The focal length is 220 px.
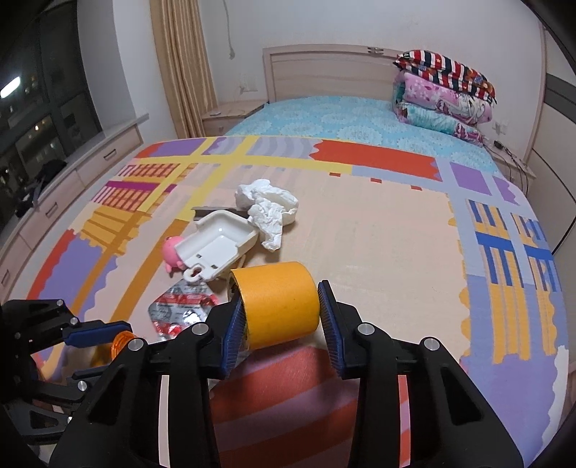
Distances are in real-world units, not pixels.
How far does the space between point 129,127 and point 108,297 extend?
1.57 meters

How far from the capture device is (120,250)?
0.706 ft

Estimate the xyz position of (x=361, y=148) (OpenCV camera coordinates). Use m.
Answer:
(0.107, -0.125, 0.291)

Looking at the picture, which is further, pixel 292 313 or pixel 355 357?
pixel 292 313

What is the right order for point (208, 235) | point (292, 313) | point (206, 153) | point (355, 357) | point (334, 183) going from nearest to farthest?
point (355, 357) → point (292, 313) → point (208, 235) → point (334, 183) → point (206, 153)

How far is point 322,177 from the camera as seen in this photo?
0.830ft

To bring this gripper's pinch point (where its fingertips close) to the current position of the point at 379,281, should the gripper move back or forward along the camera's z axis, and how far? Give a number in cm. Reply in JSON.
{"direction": "forward", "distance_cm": 3.1}

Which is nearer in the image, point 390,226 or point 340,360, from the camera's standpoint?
point 340,360

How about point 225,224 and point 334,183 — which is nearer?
point 225,224

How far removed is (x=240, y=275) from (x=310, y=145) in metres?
0.26

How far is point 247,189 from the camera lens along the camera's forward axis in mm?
189

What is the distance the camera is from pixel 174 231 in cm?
22.3

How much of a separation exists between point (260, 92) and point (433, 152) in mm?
1567

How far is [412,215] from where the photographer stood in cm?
20.1

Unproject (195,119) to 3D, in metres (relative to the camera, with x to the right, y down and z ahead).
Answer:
(-0.772, -0.974, 1.564)

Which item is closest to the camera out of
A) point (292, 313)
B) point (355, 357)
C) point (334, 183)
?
point (355, 357)

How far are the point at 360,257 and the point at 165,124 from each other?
1.85 metres

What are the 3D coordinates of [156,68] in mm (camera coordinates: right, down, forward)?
(-994, -1268, 1096)

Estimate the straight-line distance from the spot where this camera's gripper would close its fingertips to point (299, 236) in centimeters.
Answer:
7.9

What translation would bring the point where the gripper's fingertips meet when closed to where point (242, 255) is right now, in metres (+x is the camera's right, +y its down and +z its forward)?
(-0.037, -0.021, 0.043)

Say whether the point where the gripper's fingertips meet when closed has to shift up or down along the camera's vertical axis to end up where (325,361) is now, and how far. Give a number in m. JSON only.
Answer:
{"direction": "down", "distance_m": 0.046}

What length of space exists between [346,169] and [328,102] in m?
1.47

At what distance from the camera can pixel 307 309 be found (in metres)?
0.11

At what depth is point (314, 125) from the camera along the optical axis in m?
1.06

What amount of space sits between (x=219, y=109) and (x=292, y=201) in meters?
2.02

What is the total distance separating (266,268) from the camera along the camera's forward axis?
0.383ft

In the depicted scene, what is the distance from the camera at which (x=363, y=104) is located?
1.32 meters
